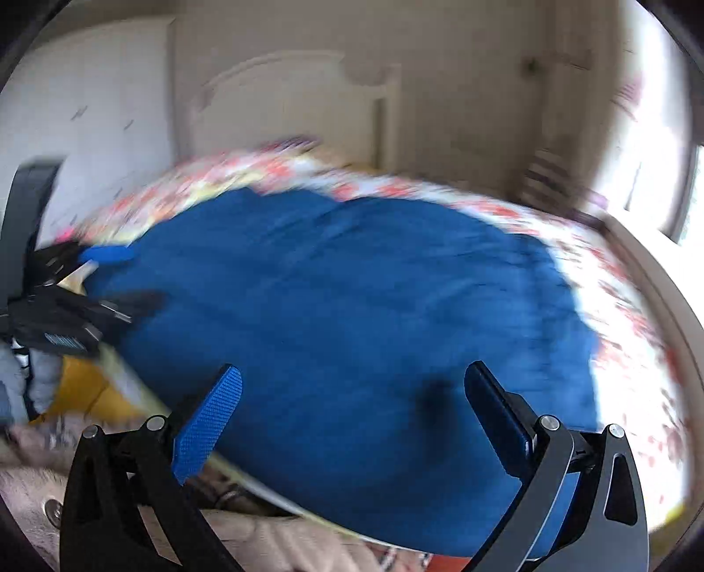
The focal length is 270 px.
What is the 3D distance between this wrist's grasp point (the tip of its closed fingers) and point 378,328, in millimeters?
34

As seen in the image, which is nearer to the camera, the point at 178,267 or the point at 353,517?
the point at 353,517

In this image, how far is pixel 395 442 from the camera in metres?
0.11

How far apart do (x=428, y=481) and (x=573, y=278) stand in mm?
356

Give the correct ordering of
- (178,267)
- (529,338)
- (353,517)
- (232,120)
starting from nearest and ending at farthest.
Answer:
(353,517) → (529,338) → (178,267) → (232,120)

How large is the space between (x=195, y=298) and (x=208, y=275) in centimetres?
2.8

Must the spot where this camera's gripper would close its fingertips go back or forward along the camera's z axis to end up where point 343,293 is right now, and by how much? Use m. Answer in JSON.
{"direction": "forward", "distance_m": 0.050}

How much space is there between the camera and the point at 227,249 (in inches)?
8.87

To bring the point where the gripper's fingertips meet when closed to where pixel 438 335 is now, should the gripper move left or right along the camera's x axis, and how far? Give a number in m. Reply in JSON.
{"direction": "right", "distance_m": 0.048}

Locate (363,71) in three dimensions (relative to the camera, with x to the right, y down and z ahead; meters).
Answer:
(0.040, -1.051, 0.987)

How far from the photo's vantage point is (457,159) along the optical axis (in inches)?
43.07

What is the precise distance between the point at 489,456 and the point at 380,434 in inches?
2.10

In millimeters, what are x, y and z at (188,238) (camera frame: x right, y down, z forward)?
(-175, -56, 245)

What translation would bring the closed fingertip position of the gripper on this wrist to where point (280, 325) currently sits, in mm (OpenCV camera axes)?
(-46, -16, 30)

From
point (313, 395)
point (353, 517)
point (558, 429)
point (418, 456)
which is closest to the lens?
point (558, 429)

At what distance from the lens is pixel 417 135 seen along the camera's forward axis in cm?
109.9

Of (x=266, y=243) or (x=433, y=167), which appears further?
(x=433, y=167)

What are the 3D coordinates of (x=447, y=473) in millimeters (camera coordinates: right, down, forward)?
(41, 80, 95)

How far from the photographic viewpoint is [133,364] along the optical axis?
12.1 centimetres

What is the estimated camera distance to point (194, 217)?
0.29 metres

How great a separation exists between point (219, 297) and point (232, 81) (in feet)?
5.87

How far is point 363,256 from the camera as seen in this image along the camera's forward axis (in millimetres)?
212

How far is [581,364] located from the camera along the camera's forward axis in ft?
0.43

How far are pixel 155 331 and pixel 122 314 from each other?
1.08 inches

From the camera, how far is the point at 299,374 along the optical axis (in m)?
0.14

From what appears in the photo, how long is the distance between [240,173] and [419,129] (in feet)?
2.99

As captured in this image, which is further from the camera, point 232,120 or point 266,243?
point 232,120
